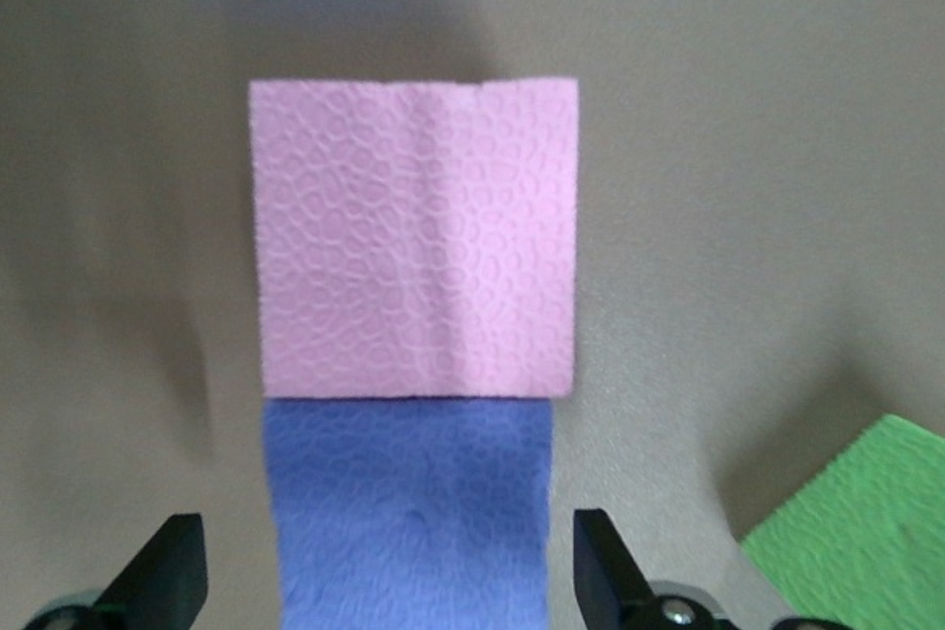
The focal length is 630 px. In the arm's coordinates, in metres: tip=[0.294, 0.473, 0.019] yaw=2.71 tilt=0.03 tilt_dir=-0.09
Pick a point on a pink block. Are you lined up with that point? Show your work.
Pink block: at (415, 201)
Where the gripper would land: (390, 519)
Offset right in the image ~ 0.010 m
Offset up in the image ~ 0.082 m
Image right, in the arm's axes = (cos(yaw), sin(yaw)) = (cos(2.71), sin(2.71)) = (-0.908, 0.418)
Image up, in the arm's axes = (-sin(yaw), cos(yaw)) = (-0.418, -0.908)
Move = offset right * image right + offset up * image up = 0.010 * (-0.908, 0.418) + 0.082 * (-0.418, -0.908) = (-0.043, -0.070) m
Target = tip + move = (0.294, 0.473) + (-0.043, -0.070) = (0.251, 0.403) m
Length of the move = sqrt((-0.043)**2 + (-0.070)**2) = 0.082 m
Lined up (within 0.02 m)? 0.082 >= 0.02, so no
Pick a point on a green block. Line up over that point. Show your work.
Green block: at (853, 548)
Where the gripper would land: (390, 519)
Offset right in the image ~ 0.118 m
Offset up in the image ~ -0.006 m
Image right, in the arm's axes = (cos(yaw), sin(yaw)) = (cos(2.71), sin(2.71)) = (-0.908, 0.418)
Image up, in the arm's axes = (-sin(yaw), cos(yaw)) = (-0.418, -0.908)
Move = offset right * image right + offset up * image up = 0.118 * (-0.908, 0.418) + (-0.006) * (-0.418, -0.908) = (-0.105, 0.055) m
Target = tip + move = (0.294, 0.473) + (-0.105, 0.055) = (0.189, 0.528) m
Length of the move = sqrt((-0.105)**2 + 0.055**2) = 0.119 m
Lined up before the move (within 0.02 m)? 0.119 >= 0.02, so no
